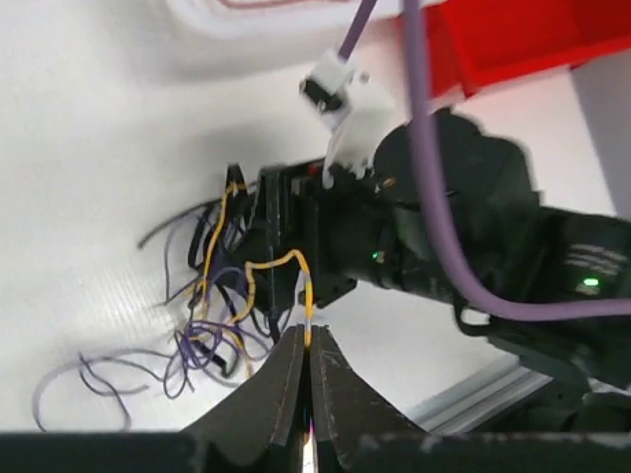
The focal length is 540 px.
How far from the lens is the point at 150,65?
1.500 feet

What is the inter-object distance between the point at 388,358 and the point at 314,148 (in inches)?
8.27

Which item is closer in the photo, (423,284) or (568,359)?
(568,359)

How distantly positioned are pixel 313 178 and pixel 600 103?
0.552 meters

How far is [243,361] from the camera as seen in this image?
44.5 cm

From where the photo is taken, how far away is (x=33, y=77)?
1.369 ft

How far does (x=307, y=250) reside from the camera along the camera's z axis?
1.108 ft

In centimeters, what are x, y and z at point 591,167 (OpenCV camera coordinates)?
(34.0, -8.5, 67.2)

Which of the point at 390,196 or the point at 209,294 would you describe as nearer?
the point at 390,196

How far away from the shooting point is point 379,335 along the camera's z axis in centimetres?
50.4

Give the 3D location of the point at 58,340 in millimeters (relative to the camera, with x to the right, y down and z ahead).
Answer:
(-195, 78, 393)

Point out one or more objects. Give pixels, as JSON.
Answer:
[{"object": "yellow-orange wire", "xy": [307, 295]}]

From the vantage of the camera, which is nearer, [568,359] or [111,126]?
[568,359]

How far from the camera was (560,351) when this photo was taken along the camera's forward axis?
253 mm

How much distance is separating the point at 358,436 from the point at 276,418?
14mm

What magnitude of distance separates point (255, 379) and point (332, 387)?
0.050 feet

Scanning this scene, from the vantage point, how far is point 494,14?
634 mm

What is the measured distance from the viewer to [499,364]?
1.834ft
